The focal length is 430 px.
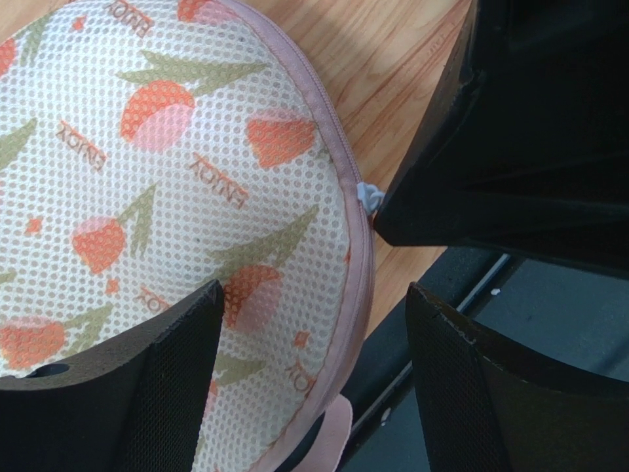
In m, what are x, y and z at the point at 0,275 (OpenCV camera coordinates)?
(-0.117, 0.014, 0.156)

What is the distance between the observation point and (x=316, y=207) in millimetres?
132

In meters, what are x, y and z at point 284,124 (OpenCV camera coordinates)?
(-0.009, -0.035, 0.133)

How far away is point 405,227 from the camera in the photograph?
123 millimetres

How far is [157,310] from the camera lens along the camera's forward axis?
0.152 meters

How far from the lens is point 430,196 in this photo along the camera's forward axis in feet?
0.350

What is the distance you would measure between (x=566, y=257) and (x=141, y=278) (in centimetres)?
13.3

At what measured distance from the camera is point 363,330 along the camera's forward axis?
0.137 meters

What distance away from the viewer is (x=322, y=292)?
0.131 meters

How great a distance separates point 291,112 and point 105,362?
3.49 inches

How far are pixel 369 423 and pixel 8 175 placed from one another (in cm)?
17.6

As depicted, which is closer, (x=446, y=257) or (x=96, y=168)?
(x=96, y=168)

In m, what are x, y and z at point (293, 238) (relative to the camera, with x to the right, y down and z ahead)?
(-0.007, 0.001, 0.136)

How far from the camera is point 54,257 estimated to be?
15.7 centimetres

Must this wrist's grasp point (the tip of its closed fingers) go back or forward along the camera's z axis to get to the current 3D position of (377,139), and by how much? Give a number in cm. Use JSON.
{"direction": "forward", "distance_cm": 3.8}

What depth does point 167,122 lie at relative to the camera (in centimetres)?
14.3

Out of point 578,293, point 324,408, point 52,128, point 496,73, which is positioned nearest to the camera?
point 496,73

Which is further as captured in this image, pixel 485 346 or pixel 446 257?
pixel 446 257

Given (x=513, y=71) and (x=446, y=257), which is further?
(x=446, y=257)

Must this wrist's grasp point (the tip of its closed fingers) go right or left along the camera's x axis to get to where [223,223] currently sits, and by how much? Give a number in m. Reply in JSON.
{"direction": "left", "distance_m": 0.030}

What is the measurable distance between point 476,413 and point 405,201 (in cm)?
5.3

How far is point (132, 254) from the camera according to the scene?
0.500ft

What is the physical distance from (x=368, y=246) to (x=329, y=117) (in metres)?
0.043

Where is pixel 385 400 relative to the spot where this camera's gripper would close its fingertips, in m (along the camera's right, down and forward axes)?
(0.032, 0.052, 0.037)

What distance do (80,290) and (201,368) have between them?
67mm

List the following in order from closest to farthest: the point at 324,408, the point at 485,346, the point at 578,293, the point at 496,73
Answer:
the point at 496,73 → the point at 485,346 → the point at 324,408 → the point at 578,293

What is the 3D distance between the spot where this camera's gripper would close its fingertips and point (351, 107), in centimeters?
8.8
